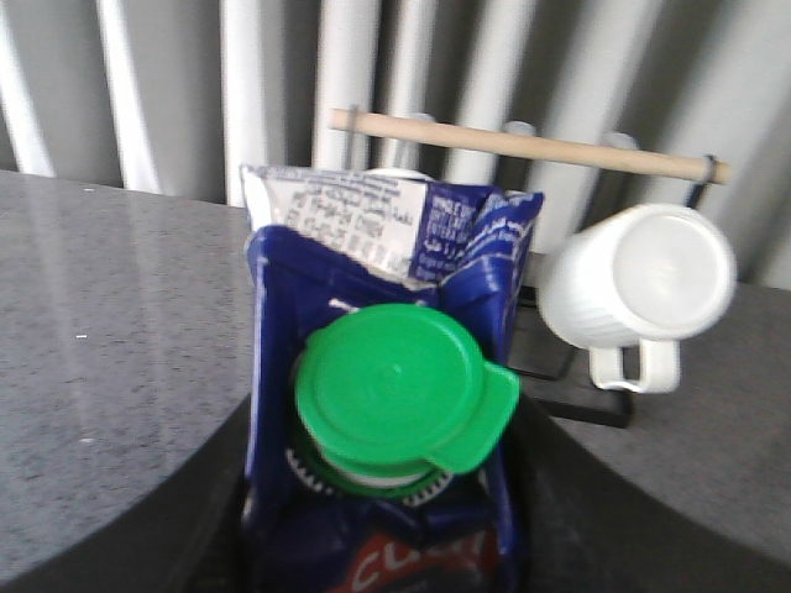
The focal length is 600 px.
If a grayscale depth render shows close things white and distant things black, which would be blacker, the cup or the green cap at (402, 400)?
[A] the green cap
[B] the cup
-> [B] the cup
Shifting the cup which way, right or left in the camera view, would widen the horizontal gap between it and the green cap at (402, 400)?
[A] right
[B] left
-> [A] right
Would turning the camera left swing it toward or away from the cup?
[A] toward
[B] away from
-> [B] away from
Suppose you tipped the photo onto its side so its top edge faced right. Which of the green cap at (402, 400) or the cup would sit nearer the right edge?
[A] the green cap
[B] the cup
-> [B] the cup
